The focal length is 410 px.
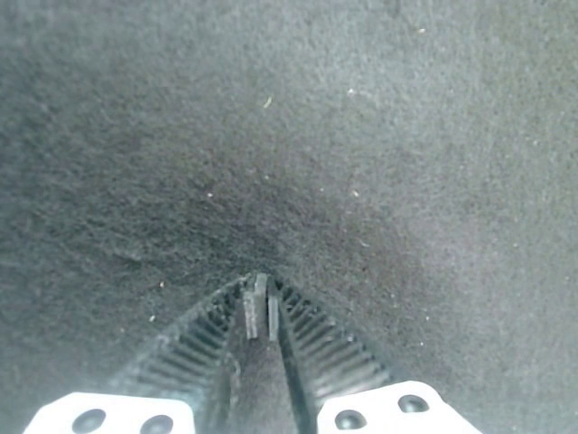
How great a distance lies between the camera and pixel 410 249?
13.4 cm

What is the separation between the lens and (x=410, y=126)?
0.120m

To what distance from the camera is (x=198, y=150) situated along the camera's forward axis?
120 millimetres

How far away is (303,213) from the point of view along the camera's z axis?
0.418ft

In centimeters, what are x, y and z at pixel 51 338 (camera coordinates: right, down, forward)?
(-7.2, 3.9, 12.7)

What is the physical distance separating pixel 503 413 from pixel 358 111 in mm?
105

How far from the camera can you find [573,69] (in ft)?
0.359

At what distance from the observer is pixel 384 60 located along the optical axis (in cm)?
10.0

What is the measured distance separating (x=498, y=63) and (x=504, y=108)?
1.1cm

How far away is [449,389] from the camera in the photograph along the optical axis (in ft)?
0.490

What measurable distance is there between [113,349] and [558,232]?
0.138 metres

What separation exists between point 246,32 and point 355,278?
0.267 ft

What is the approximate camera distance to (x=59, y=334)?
0.127 meters

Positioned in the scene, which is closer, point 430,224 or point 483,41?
point 483,41

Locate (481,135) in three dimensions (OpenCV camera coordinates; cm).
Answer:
(5.2, -2.0, 10.9)

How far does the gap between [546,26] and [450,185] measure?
1.95 inches

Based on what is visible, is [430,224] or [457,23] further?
[430,224]

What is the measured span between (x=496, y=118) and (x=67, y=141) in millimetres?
116

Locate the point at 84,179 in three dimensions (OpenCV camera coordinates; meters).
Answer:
(-0.057, -0.009, 0.118)

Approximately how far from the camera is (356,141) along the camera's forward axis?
4.91 inches

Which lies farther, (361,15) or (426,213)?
(426,213)
